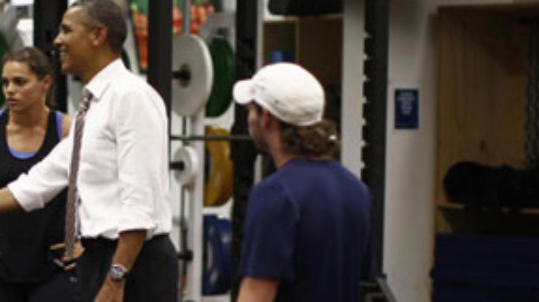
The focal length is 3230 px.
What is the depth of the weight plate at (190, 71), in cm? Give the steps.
Edge pixels: (193, 34), (191, 119)
Real size ≈ 40.9 cm
Size in pixels = √((193 − 191)² + (119 − 34)²) = 85 px
Depth = focal length × real size / size in pixels = 3230 × 40.9 / 85 = 1554.2 cm
